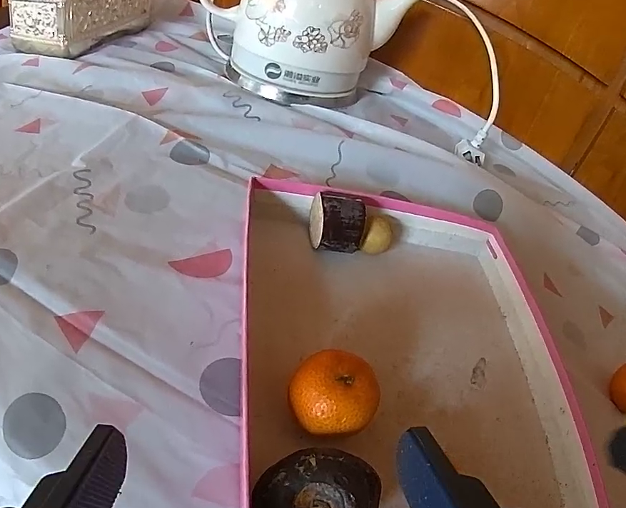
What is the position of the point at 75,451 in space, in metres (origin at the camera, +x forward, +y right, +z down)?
(0.148, -0.097, 0.080)

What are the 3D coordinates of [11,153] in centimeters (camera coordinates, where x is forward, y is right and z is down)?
(28.0, -23.1, -8.8)

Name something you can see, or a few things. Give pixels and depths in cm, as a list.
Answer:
- pink-rimmed tray [519, 289]: 27.6 cm

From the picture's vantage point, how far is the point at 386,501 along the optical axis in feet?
0.562

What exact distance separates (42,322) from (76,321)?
0.018 meters

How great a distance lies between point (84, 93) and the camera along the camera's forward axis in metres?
0.366

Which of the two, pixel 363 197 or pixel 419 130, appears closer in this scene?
pixel 363 197

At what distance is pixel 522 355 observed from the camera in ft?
0.853

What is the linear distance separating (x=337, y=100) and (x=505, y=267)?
26.7 centimetres

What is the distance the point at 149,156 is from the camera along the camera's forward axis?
0.309 metres

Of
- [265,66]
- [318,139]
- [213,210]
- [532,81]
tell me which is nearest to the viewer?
[213,210]

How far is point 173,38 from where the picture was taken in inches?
20.12

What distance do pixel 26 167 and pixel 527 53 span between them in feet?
1.779

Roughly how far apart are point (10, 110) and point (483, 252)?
0.429 meters

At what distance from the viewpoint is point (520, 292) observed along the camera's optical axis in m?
0.274

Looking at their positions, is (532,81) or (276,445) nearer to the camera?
(276,445)

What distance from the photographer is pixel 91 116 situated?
328 mm

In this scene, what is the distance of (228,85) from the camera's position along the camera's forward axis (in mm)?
433
